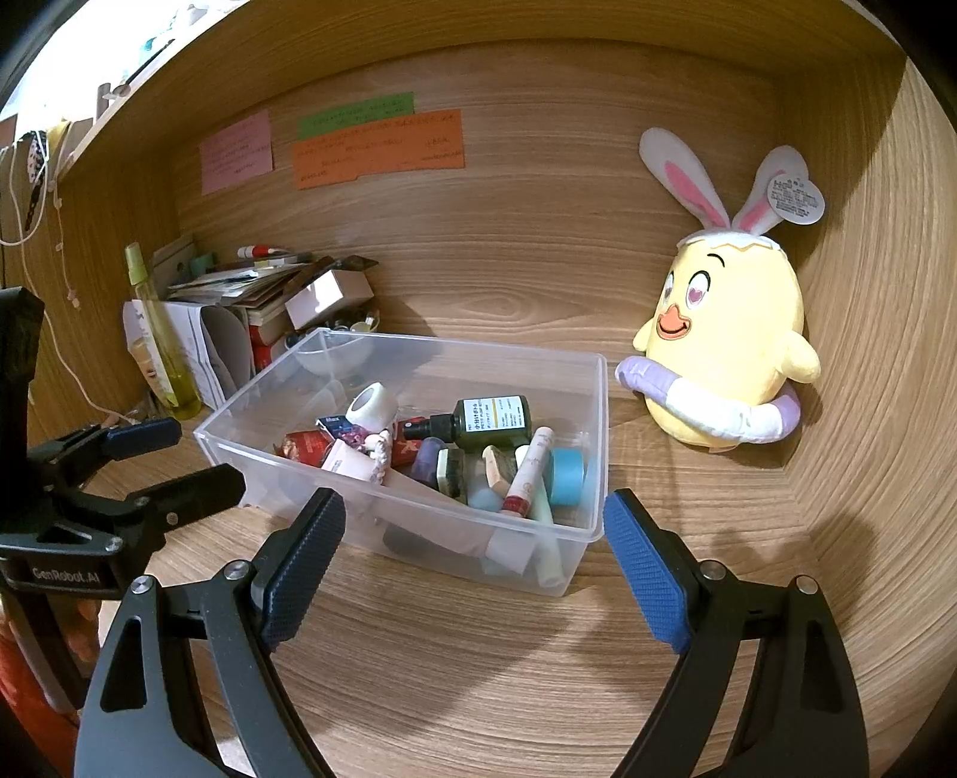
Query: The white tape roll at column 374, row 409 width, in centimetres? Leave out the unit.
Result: 3.6
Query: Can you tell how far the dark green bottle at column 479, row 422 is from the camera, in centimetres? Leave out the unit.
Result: 26.0
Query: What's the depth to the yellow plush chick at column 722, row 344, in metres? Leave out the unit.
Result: 0.206
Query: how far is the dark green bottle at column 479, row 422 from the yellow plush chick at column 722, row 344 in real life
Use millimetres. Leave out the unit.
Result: 180
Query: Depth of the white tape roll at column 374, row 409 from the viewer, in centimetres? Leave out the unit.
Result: 27.8
